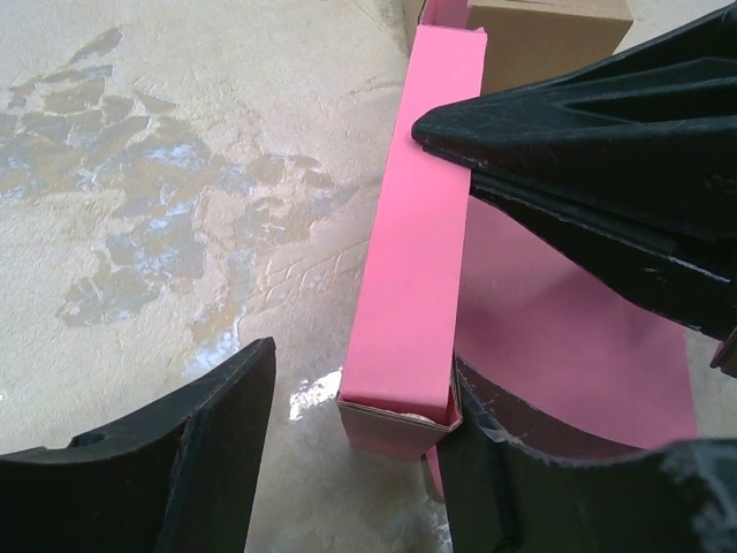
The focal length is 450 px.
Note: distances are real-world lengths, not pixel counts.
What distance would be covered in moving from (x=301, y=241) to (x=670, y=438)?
0.170 meters

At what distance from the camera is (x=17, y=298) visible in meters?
0.176

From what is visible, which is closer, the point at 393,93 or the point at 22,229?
the point at 22,229

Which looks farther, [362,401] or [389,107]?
[389,107]

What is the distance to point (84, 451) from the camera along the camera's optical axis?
0.064 metres

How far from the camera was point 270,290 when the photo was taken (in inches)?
7.36

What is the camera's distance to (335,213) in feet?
0.674

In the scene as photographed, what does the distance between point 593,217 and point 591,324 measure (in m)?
0.106

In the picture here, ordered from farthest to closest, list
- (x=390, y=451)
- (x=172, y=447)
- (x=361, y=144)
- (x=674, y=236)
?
(x=361, y=144) > (x=390, y=451) > (x=674, y=236) > (x=172, y=447)

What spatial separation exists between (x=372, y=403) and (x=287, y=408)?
0.082 m

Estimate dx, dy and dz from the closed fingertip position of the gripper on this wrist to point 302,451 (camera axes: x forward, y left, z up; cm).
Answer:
(1.4, 1.8, -3.7)

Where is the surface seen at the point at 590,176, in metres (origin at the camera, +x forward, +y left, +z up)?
(0.094, -0.045, 0.022)

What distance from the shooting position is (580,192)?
0.323ft

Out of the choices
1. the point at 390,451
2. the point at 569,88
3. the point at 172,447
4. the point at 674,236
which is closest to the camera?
the point at 172,447

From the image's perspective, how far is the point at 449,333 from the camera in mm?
98

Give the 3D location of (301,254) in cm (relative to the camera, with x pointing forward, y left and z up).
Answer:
(19.5, 3.3, 1.1)

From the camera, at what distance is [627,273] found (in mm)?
104

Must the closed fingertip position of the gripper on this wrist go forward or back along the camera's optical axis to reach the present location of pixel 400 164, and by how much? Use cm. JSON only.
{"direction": "back", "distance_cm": 2.9}

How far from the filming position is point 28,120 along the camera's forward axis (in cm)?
21.3

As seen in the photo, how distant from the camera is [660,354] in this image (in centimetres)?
18.8

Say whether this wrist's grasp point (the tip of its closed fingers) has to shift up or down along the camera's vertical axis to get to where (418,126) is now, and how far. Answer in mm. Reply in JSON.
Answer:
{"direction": "up", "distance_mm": 65}

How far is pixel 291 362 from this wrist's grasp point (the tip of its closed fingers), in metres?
0.037

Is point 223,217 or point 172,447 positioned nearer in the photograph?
point 172,447

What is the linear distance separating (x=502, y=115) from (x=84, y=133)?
0.661 ft

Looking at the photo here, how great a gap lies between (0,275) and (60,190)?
44mm

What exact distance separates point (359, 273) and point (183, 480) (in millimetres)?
127

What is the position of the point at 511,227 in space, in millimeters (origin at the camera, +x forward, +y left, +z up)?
(210, -64, 25)
